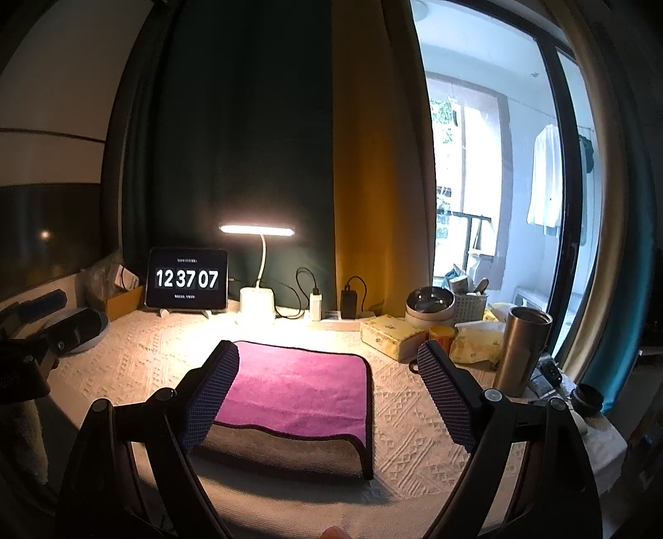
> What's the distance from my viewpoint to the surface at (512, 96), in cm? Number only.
155
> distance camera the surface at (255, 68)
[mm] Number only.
540
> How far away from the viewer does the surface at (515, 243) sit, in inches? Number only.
77
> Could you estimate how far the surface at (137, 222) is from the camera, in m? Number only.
0.64
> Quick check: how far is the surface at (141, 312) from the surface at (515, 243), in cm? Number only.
272
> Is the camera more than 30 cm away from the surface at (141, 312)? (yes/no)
yes
